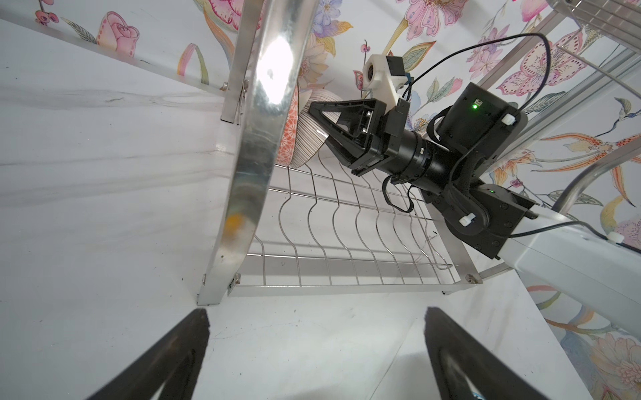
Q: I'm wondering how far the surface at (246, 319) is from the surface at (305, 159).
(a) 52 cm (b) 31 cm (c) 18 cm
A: (c)
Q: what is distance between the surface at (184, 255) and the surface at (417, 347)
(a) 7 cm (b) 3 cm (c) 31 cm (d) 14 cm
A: (c)
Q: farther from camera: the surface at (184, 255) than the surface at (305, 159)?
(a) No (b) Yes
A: (a)
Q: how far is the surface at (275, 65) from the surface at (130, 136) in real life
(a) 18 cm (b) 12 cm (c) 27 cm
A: (c)
